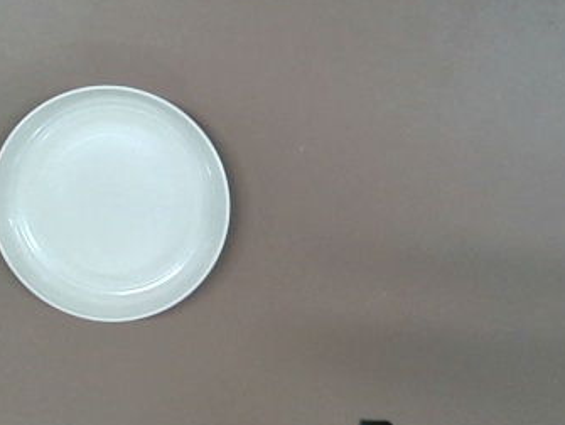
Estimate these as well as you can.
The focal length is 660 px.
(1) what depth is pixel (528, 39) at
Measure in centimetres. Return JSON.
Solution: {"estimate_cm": 55.3}
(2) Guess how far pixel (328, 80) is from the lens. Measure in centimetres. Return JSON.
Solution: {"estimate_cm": 54.5}
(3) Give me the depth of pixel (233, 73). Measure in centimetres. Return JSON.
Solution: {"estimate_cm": 53.7}
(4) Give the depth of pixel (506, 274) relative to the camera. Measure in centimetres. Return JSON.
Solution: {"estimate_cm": 59.1}
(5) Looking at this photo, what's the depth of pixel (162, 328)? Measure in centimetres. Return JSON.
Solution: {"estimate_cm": 57.4}
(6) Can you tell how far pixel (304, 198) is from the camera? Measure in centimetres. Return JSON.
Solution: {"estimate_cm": 56.2}
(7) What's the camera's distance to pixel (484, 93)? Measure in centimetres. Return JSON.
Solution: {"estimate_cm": 55.9}
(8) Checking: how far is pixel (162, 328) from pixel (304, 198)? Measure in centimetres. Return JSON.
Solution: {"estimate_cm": 17.0}
